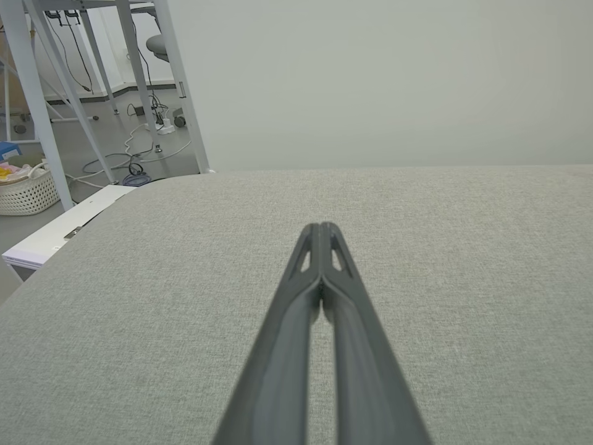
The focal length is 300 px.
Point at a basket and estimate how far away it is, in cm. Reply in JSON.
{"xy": [21, 198], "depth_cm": 106.4}
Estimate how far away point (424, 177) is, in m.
0.431
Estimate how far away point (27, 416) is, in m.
0.197
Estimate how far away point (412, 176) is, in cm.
43.9
